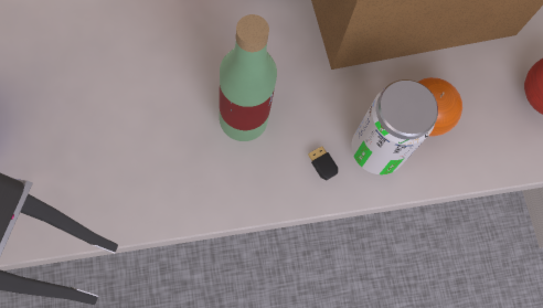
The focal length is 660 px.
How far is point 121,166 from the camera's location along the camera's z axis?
78.7cm

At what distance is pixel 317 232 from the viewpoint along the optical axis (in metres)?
1.546

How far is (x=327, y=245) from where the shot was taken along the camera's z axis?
1.538m

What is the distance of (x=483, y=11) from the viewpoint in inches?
30.83

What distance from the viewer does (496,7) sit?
0.779 m

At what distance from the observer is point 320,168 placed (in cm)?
79.4

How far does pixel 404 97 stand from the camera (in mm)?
685

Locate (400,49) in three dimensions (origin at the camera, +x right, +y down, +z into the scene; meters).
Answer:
(0.163, -0.133, 0.833)

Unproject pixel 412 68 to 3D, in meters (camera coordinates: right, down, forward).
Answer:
(0.183, -0.110, 0.855)

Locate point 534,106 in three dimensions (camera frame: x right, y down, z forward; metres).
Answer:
(0.328, -0.059, 0.821)

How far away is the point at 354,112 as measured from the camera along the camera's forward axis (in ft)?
2.724

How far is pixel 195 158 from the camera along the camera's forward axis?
797mm
